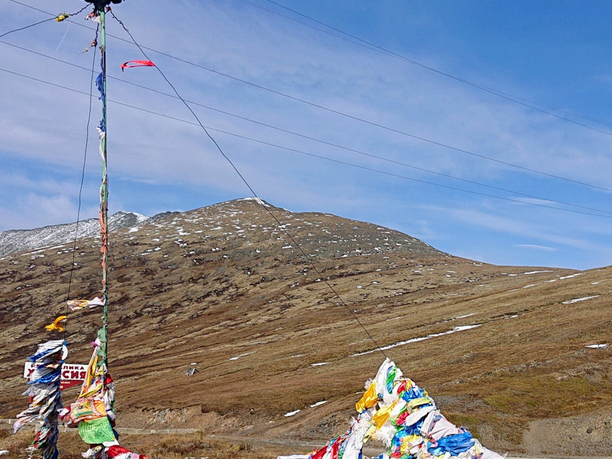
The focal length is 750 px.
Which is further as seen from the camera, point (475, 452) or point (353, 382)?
point (353, 382)

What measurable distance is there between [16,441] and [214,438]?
14.2 m

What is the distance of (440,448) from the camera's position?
15.9 metres

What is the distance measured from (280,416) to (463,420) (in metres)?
18.2

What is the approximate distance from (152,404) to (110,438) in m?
65.1

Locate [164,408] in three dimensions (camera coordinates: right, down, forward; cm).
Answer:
(-1398, 1799, 7645)

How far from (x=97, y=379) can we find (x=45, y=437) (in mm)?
2007

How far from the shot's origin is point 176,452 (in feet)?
156

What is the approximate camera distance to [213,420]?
68.5m

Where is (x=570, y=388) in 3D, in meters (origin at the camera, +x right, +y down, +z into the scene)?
(22.14, 13.37, 60.20)

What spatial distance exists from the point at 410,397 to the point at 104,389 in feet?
26.5

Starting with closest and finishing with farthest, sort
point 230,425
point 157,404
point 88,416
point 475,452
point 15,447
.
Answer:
1. point 475,452
2. point 88,416
3. point 15,447
4. point 230,425
5. point 157,404

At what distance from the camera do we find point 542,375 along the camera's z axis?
6386cm

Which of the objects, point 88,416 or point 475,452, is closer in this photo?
point 475,452

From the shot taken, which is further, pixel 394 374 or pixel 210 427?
pixel 210 427

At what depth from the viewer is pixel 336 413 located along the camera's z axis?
195ft

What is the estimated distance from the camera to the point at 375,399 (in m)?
16.7

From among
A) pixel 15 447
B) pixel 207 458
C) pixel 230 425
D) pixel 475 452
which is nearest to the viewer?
pixel 475 452

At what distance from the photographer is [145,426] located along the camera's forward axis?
74428mm

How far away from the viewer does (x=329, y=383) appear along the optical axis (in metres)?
74.5

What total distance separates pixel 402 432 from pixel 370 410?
36.5 inches

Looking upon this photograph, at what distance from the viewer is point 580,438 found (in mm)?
51311

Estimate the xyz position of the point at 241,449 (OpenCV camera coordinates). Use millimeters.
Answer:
(-4097, 14340, 49101)
